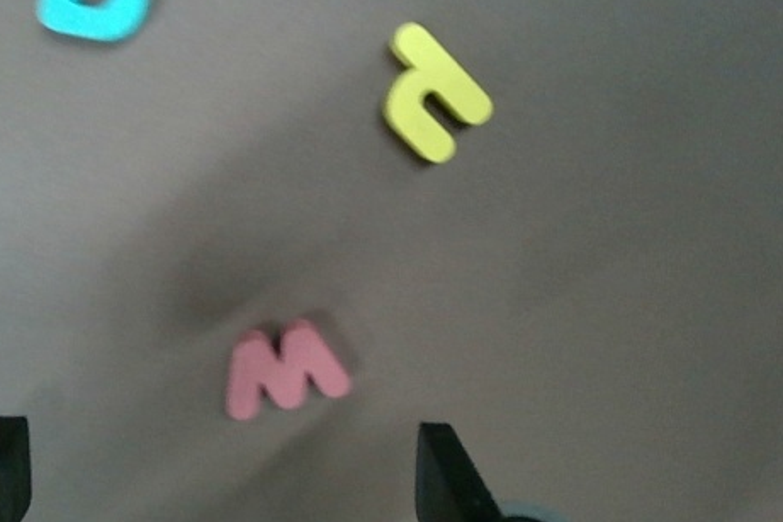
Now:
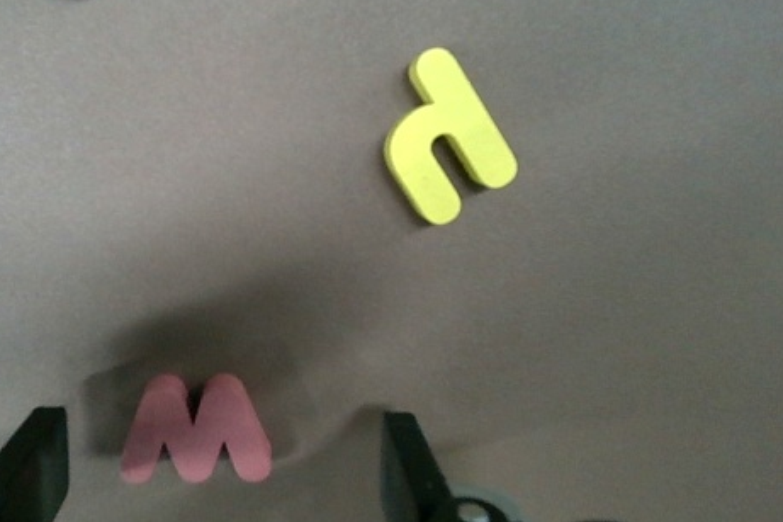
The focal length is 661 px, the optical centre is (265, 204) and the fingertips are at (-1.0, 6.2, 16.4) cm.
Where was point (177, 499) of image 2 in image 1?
[280, 424]
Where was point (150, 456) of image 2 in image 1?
[249, 396]
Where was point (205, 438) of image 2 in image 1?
[292, 372]
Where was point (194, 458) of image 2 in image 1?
[286, 389]
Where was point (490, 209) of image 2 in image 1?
[476, 140]
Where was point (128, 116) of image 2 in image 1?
[171, 130]
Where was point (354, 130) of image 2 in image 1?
[354, 101]
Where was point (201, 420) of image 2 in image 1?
[285, 358]
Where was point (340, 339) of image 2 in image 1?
[380, 269]
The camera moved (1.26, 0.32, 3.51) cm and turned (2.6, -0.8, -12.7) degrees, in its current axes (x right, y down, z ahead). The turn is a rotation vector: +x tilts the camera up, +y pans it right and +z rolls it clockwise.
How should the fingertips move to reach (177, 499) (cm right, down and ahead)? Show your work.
Match in image 1: (280, 424)
Lens distortion: small
With the camera's turn undone = (280, 424) rotated by (-2.6, 0.8, 12.7) degrees = (237, 456)
Disparity in x = 237 − 177 = 60 px
Pixels from centre = 237 − 265 = -28 px
Depth = (focal length × move right − pixels from centre × move ahead) ÷ disparity = (661 × 1.26 − (-28) × 3.51) ÷ 60 = (832.86 − (-98.28)) ÷ 60 = 931.14 ÷ 60 = 15.5 cm
Right of the camera = (x − centre x) × depth ÷ focal length = (177 − 265) × 15.5 ÷ 661 = -2.1 cm
Down from the camera = (y − centre y) × depth ÷ focal length = (499 − 204) × 15.5 ÷ 661 = 6.9 cm
From the fingertips = (right, down, depth) − fingertips = (-2.1, 6.9, 15.5) − (-1.0, 6.2, 16.4) = (-1.1, 0.7, -0.9) cm
If I closed now, would that point be between the fingertips? yes
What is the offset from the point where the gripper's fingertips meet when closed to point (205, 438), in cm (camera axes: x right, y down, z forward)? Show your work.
Match in image 1: (292, 372)
Lens distortion: small
With the camera's turn undone = (292, 372) rotated by (-2.6, 0.8, 12.7) degrees = (260, 407)
Disparity in x = 260 − 205 = 55 px
Pixels from centre = 260 − 265 = -5 px
Depth = (focal length × move right − pixels from centre × move ahead) ÷ disparity = (661 × 1.26 − (-5) × 3.51) ÷ 55 = (832.86 − (-17.55)) ÷ 55 = 850.41 ÷ 55 = 15.5 cm
Right of the camera = (x − centre x) × depth ÷ focal length = (205 − 265) × 15.5 ÷ 661 = -1.4 cm
Down from the camera = (y − centre y) × depth ÷ focal length = (438 − 204) × 15.5 ÷ 661 = 5.5 cm
From the fingertips = (right, down, depth) − fingertips = (-1.4, 5.5, 15.5) − (-1.0, 6.2, 16.4) = (-0.4, -0.7, -0.9) cm
If I closed now, would that point be between the fingertips? yes
